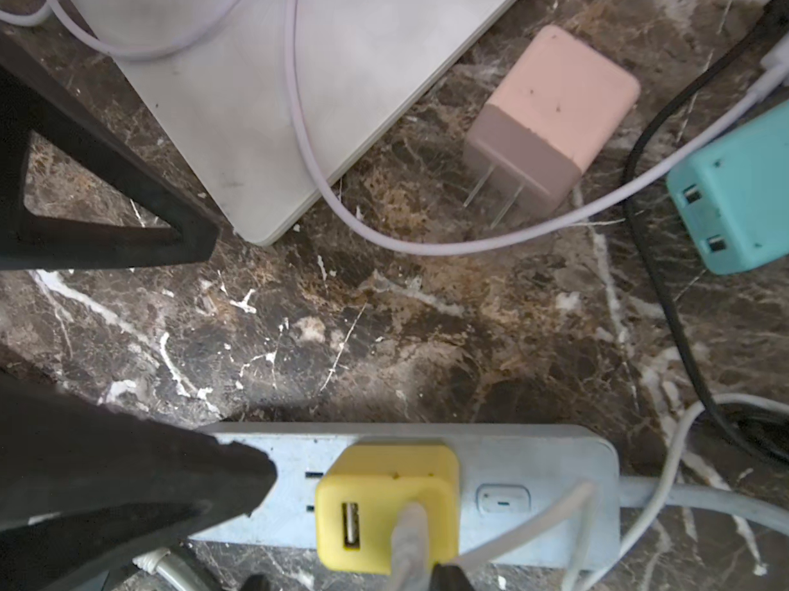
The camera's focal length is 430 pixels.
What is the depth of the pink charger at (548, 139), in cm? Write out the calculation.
Actual size ≈ 4.0 cm
Endpoints: (490, 98), (587, 168)
Size in pixels = √((587 − 490)² + (168 − 98)²) = 120 px
Distance = focal length × actual size ÷ size in pixels = 430 × 4.0 ÷ 120 = 14.3 cm
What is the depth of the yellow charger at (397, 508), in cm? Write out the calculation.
Actual size ≈ 4.1 cm
Endpoints: (314, 508), (458, 508)
Size in pixels = 458 − 314 = 144 px
Distance = focal length × actual size ÷ size in pixels = 430 × 4.1 ÷ 144 = 12.2 cm
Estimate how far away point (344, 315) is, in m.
0.195
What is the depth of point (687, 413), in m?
0.163
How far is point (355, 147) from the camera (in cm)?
17.8
